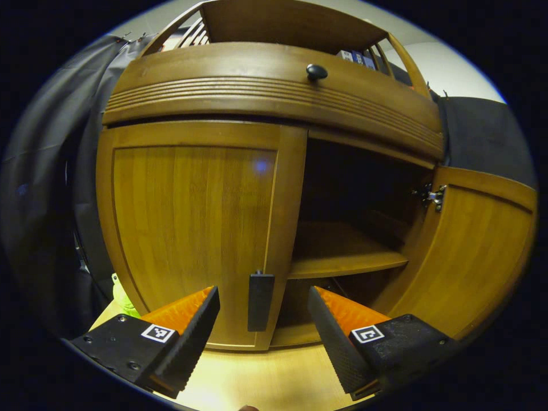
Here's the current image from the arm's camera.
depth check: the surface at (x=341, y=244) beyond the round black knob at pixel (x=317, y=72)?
Yes
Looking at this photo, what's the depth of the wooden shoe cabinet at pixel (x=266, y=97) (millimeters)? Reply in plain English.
Looking through the camera, the wooden shoe cabinet at pixel (x=266, y=97) is about 162 millimeters away.
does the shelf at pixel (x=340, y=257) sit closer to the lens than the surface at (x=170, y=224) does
No
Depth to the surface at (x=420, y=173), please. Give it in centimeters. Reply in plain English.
From the viewpoint of this photo, the surface at (x=420, y=173) is 25.7 centimeters away.
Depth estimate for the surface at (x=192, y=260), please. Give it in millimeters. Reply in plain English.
Relative to the camera, the surface at (x=192, y=260) sits at a depth of 210 millimeters.
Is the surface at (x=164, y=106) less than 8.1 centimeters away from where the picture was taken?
No
